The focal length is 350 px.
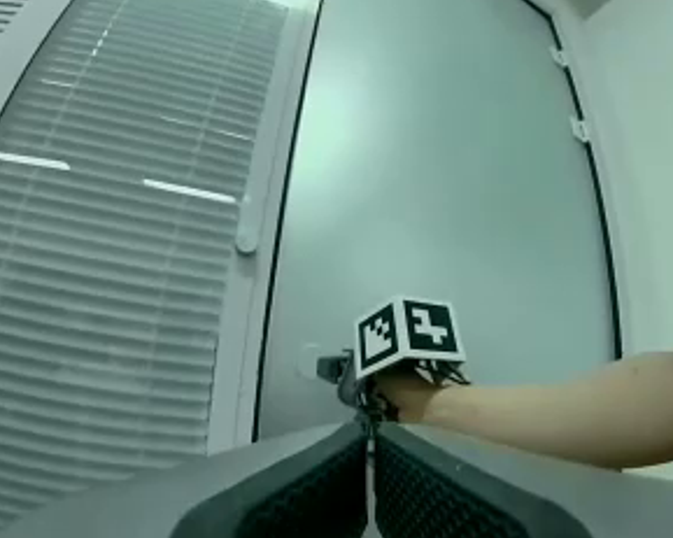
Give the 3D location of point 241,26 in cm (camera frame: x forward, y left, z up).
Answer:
(55.1, 17.9, 43.5)

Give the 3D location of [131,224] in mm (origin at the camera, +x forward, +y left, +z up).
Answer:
(437, 274, 57)

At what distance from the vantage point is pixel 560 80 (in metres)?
0.90

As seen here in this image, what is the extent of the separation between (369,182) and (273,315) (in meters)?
0.27

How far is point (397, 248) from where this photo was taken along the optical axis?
0.57 metres

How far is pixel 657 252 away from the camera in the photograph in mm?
825

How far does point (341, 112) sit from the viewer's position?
0.58 meters

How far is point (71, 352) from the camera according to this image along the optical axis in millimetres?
383

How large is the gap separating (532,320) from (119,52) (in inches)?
35.11

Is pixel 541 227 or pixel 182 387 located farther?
pixel 541 227

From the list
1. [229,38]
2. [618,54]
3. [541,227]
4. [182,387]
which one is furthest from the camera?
[618,54]

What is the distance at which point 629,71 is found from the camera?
93.3 centimetres

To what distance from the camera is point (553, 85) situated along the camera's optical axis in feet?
2.88

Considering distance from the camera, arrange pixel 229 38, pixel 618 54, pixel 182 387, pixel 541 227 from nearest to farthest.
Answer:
1. pixel 182 387
2. pixel 229 38
3. pixel 541 227
4. pixel 618 54

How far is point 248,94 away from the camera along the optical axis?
52.9 cm

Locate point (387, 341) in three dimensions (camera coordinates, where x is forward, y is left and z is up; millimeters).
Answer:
(310, -45, -65)

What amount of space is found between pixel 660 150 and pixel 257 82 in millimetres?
1216

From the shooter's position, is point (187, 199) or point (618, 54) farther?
point (618, 54)

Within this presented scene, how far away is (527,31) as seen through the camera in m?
0.90

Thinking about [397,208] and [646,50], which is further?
[646,50]

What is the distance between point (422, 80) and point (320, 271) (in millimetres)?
477

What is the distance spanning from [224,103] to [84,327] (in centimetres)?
37.9

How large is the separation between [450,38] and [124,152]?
768 millimetres
